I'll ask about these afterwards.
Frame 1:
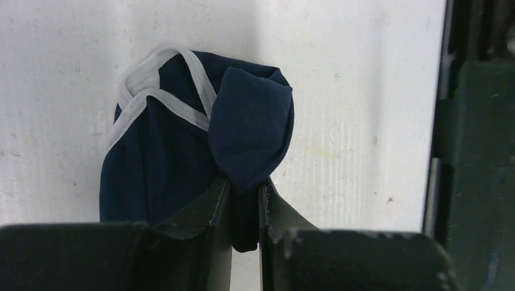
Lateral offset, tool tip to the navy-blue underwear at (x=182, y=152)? Left by 3.4 centimeters
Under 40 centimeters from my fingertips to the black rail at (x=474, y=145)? Yes
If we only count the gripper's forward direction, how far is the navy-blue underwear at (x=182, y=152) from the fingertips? 0.6 centimeters
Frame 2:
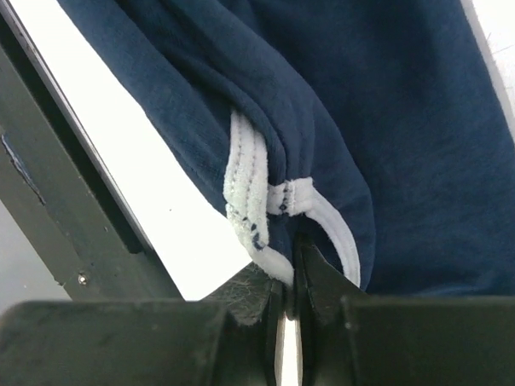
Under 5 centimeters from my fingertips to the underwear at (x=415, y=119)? No
